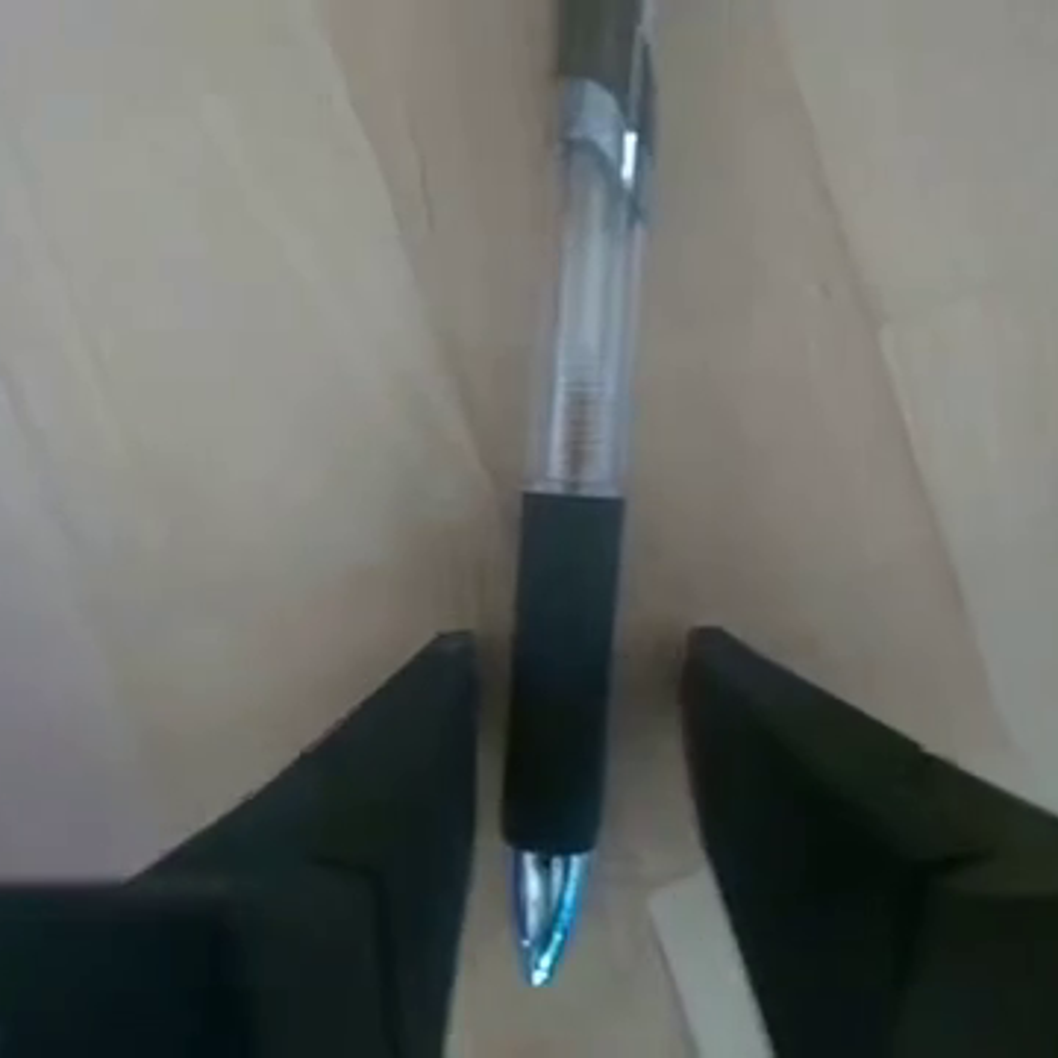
> Depth to the dark grip, please. In millimeters, please. Roughly is fine. Tell me briefly.
That's 93 mm.
> Need to know how long the dark grip is before moving on. In millimeters, please. Roughly is fine. Tell me briefly.
Estimated 35 mm.
